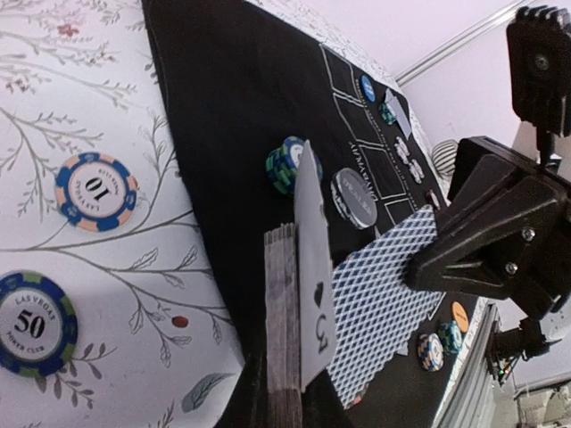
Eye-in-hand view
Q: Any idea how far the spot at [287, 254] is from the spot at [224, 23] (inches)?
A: It comes to 9.4 in.
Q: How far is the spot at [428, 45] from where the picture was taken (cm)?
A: Around 74.0 cm.
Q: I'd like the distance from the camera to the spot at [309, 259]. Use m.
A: The spot at [309, 259] sits about 0.083 m away.
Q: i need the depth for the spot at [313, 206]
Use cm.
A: 8.7 cm.
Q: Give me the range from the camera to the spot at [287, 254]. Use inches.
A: 3.6 in, roughly.
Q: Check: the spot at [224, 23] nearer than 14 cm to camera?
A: No
